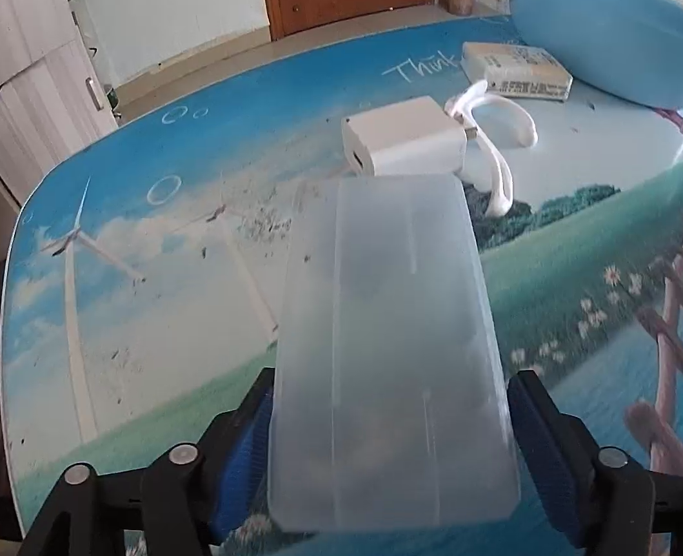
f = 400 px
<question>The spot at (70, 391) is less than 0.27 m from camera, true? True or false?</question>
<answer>true</answer>
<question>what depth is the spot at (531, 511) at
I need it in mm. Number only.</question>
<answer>95</answer>
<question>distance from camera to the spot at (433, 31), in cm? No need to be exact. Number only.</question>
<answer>28</answer>
